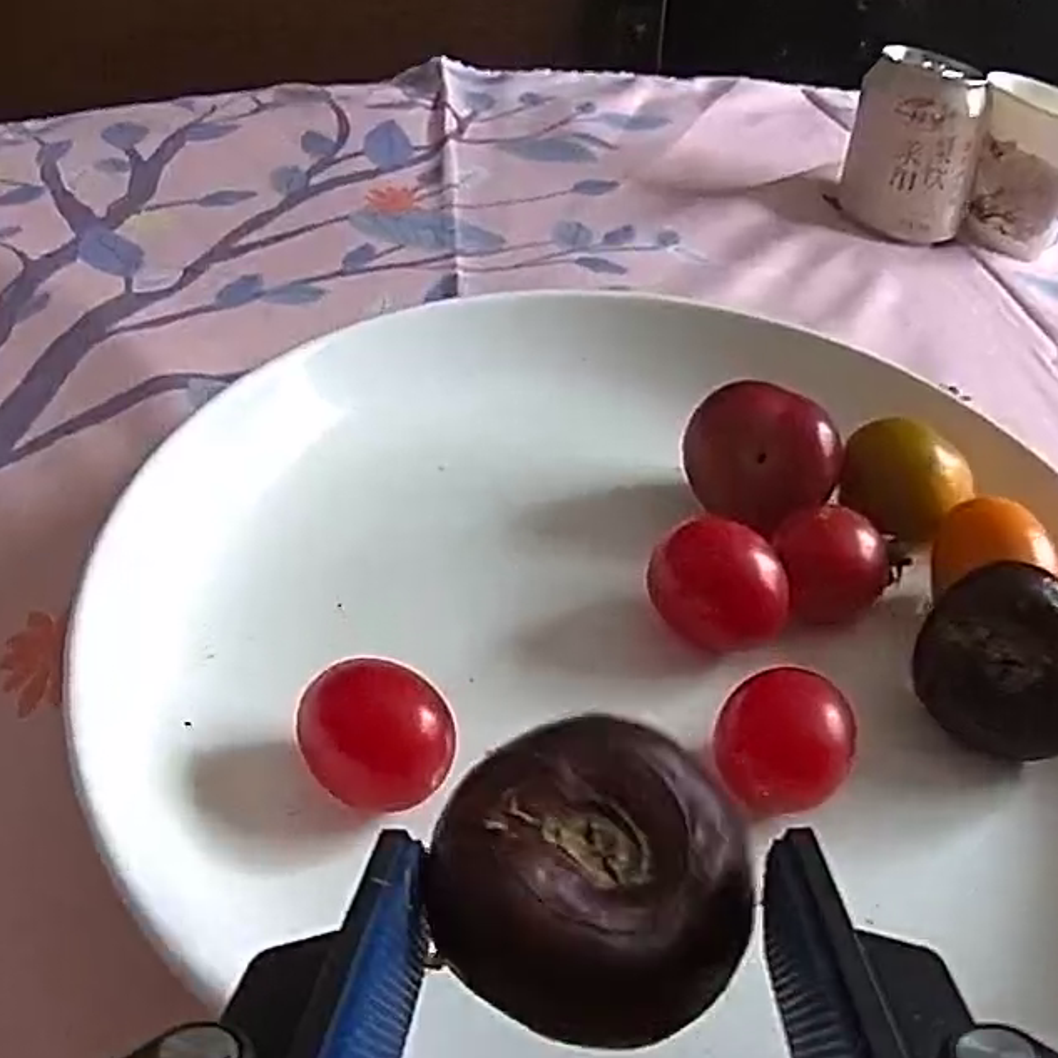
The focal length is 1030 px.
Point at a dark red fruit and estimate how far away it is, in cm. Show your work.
Location: (761, 453)
Endpoints: (687, 426), (836, 485)
Apparent size = √((836 - 687)² + (485 - 426)²) = 160 px
True size ≈ 4.1 cm
Depth = focal length · true size / apparent size = 1030 · 4.1 / 160 = 26.4 cm
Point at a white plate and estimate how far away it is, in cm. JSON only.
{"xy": [209, 529], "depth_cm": 22.8}
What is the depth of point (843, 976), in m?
0.092
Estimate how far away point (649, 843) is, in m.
0.121
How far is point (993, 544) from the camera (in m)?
0.236
